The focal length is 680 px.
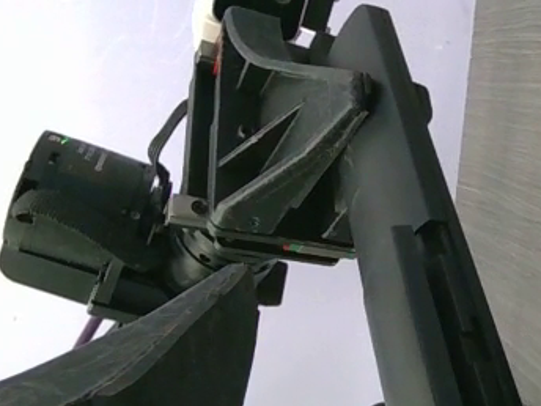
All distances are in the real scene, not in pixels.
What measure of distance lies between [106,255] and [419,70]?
0.46m

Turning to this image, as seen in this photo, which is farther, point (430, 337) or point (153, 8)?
point (153, 8)

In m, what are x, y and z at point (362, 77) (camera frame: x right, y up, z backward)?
(0.026, 0.036, -0.193)

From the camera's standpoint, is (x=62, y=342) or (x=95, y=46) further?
(x=62, y=342)

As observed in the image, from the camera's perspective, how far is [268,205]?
0.23 meters

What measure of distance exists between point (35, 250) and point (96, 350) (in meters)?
0.24

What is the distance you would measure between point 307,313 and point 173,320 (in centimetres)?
63.2

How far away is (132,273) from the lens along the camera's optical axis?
33.9 cm

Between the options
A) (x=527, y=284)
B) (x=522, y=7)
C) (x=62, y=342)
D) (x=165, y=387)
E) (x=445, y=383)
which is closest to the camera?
(x=165, y=387)

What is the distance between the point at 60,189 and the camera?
32.4 cm

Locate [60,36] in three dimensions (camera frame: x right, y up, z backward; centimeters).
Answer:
(-18.4, 15.0, -67.2)

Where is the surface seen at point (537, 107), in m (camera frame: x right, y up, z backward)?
(0.196, 0.071, -0.478)

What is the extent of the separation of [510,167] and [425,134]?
0.37 metres

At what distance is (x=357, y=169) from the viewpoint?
0.20 meters

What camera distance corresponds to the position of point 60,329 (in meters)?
0.72

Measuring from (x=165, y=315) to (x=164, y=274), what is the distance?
22.4 cm

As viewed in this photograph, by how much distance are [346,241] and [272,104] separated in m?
0.06

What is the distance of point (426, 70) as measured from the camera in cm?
68.9

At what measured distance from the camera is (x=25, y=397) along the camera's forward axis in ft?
0.29

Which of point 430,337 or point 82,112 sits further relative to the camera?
point 82,112

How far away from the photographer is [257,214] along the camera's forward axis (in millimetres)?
238

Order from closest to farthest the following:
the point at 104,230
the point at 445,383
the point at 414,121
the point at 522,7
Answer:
the point at 445,383 → the point at 414,121 → the point at 104,230 → the point at 522,7

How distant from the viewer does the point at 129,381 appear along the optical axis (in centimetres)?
9.2
